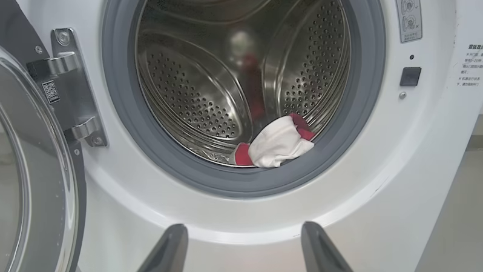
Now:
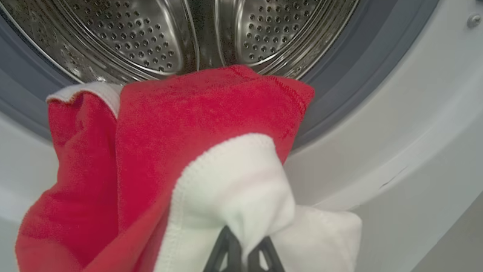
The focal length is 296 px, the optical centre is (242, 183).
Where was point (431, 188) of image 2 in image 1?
[411, 189]
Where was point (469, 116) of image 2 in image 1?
[417, 143]
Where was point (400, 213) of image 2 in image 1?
[396, 208]
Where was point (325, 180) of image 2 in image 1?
[342, 191]
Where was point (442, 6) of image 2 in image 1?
[382, 92]
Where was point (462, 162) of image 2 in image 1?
[425, 170]
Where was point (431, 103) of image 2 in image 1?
[394, 139]
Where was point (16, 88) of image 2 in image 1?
[170, 157]
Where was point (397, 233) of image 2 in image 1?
[400, 224]
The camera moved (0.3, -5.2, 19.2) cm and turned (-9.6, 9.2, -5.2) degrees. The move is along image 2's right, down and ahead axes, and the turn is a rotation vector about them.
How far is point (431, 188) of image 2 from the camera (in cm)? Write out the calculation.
Match in image 1: (411, 189)
Lens distortion: small
Corrected for the turn = (411, 189) rotated by (9.6, -9.2, 5.2) degrees = (355, 153)
Disparity in x = 355 − 431 = -76 px
Pixels from centre = 355 − 242 = 113 px
Depth = (focal length × move right − pixels from centre × move ahead) ÷ disparity = (296 × 0.3 − 113 × 19.2) ÷ (-76) = (88.8 − 2169.6) ÷ (-76) = -2080.8 ÷ (-76) = 27.4 cm
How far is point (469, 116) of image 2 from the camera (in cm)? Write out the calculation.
Match in image 1: (417, 143)
Lens distortion: too large to triangulate
Depth by eye ≈ 22.5 cm
